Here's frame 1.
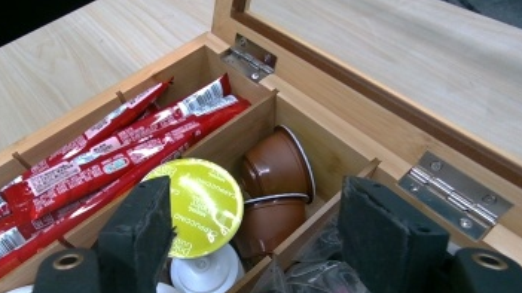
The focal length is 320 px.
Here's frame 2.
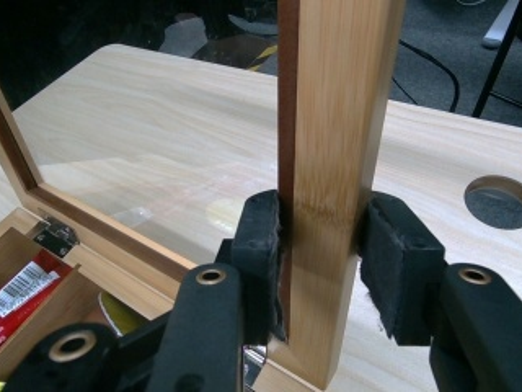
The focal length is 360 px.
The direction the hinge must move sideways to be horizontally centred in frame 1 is left.
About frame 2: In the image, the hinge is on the left.
